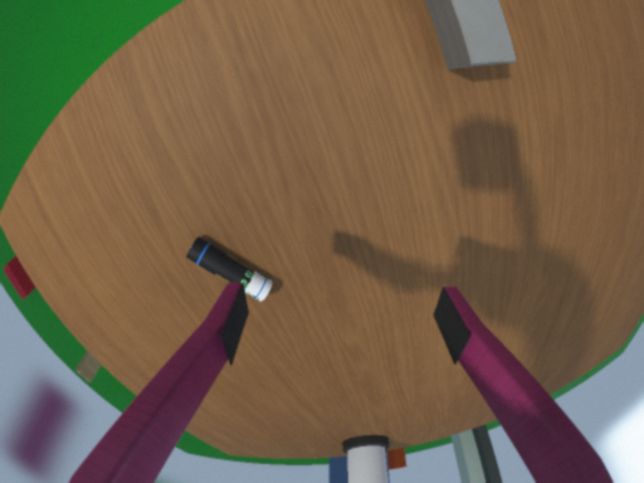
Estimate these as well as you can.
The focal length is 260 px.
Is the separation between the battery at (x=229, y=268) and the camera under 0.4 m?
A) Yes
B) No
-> A
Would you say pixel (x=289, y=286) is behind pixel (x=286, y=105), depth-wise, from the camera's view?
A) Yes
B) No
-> A
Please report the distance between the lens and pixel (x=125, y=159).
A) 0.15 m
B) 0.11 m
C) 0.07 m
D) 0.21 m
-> A
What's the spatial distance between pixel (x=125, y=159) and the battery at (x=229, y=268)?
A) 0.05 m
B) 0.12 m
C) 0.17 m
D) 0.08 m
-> B
